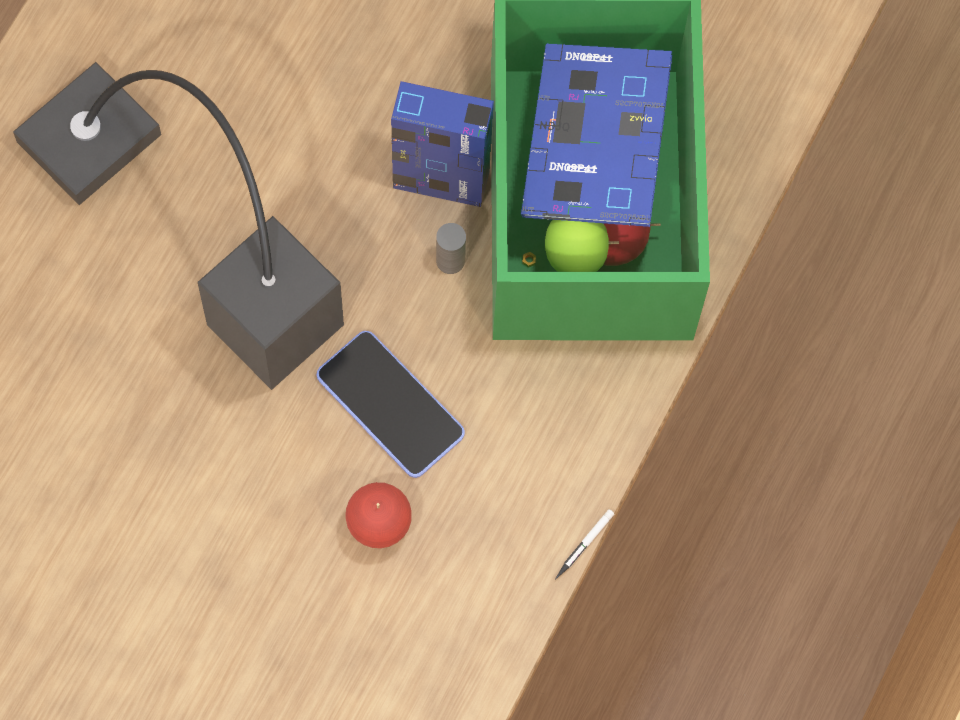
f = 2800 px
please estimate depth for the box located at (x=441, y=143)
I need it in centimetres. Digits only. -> 269
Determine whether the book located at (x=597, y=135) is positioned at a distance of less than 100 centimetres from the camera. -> nope
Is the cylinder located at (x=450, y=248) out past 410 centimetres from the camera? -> nope
